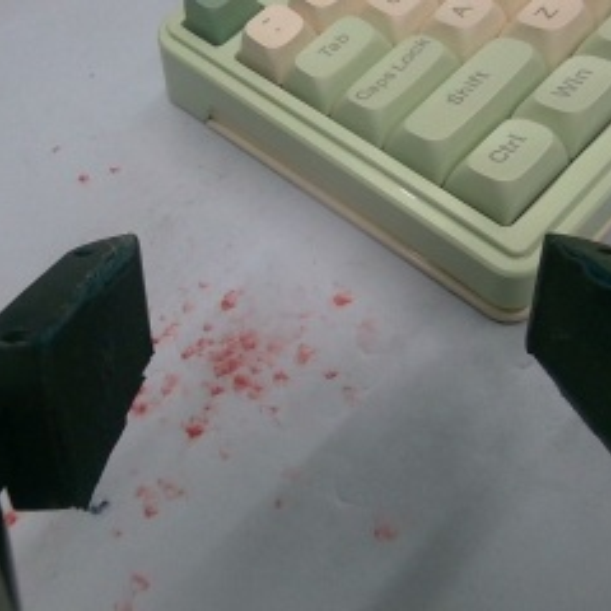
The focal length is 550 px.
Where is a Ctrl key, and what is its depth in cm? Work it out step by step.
Position in the image: (518, 159)
Opposite edges: (475, 205), (546, 129)
Apparent span = sqrt((546 - 475)**2 + (205 - 129)**2) = 104 px
Actual span ~ 2.2 cm
Distance from the camera = focal length * actual span / apparent span = 550 * 2.2 / 104 = 11.6 cm
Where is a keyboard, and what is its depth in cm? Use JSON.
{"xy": [477, 120], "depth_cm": 12.7}
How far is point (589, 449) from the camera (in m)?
0.12
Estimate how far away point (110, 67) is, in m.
0.22
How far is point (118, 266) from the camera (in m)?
0.10
